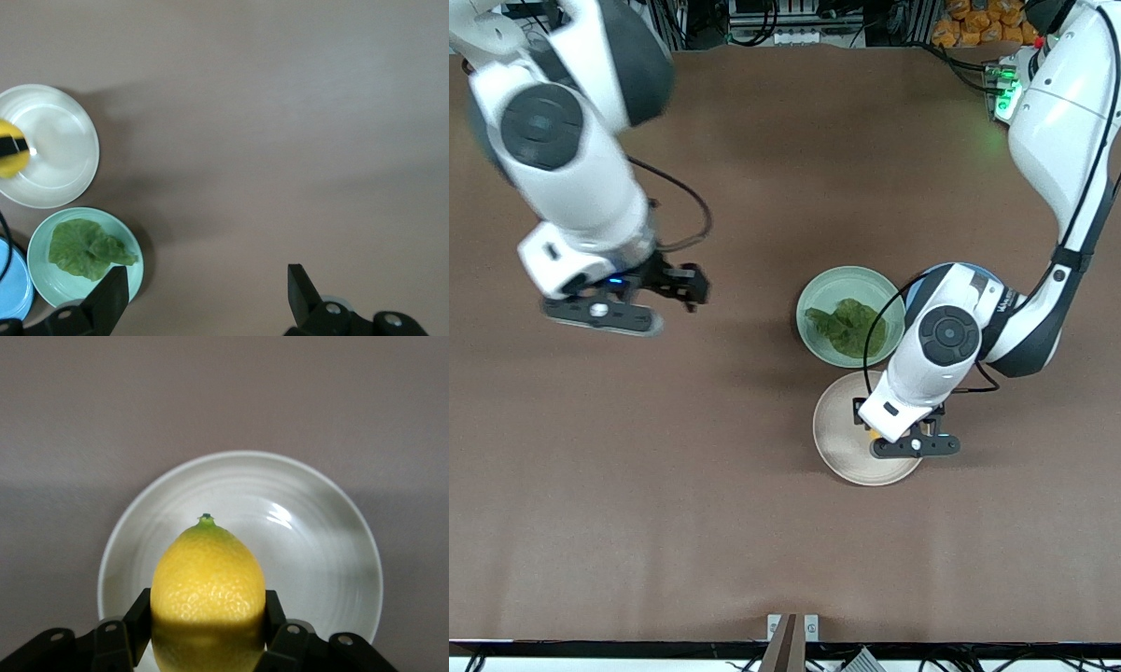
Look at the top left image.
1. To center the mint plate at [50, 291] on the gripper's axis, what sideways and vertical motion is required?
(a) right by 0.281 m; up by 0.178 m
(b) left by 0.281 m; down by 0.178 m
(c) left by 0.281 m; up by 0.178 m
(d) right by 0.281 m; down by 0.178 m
b
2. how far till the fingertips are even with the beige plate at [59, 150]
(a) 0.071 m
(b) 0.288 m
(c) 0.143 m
b
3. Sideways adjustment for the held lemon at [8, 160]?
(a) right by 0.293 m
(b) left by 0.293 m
b
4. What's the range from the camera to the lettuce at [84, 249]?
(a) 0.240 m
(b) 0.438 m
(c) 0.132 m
b
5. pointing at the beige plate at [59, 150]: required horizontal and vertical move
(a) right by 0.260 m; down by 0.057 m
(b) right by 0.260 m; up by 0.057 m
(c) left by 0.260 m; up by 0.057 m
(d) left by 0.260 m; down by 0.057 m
c
